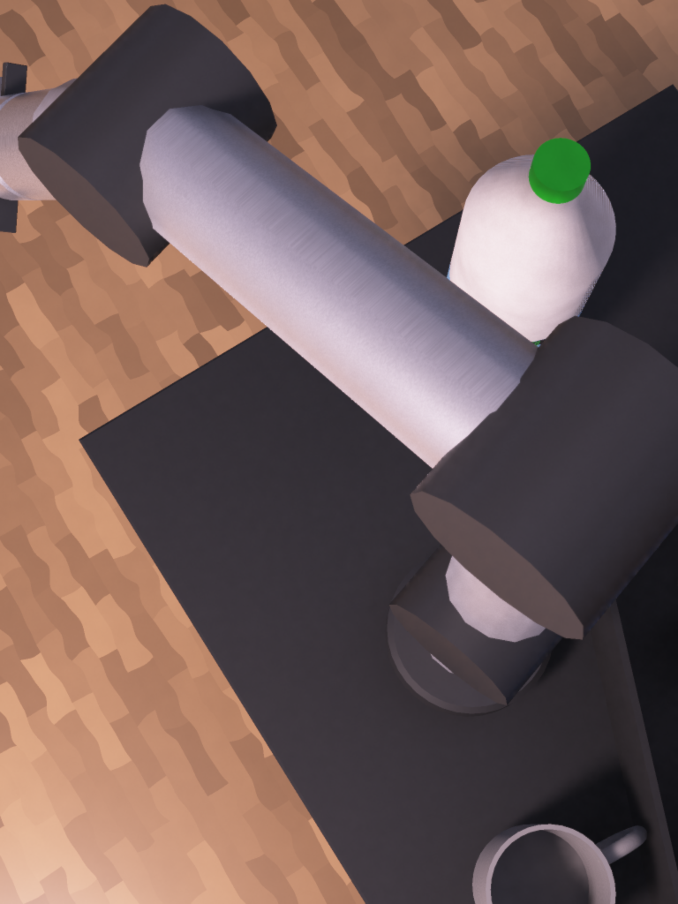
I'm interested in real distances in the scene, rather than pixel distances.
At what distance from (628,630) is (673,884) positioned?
18.0 centimetres

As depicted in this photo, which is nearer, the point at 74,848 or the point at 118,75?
the point at 118,75

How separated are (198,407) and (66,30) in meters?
0.946

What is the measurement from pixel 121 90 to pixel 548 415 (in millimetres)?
269

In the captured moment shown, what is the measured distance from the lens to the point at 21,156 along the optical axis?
76.3 cm

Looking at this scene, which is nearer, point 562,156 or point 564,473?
point 564,473

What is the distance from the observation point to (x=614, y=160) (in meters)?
1.090

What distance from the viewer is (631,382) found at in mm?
530

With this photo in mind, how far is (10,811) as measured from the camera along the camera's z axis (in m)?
1.570

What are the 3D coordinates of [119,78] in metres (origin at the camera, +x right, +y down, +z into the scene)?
(-0.101, -0.173, 0.668)

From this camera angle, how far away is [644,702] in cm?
98.6

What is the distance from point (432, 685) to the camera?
37.59 inches

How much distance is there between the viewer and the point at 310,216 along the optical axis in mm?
615

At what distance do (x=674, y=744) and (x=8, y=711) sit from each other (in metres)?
0.860

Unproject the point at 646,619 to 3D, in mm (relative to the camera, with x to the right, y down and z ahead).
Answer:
(213, 116, 1000)

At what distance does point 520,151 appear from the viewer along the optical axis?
1775 millimetres

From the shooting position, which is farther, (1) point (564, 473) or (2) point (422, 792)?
(2) point (422, 792)
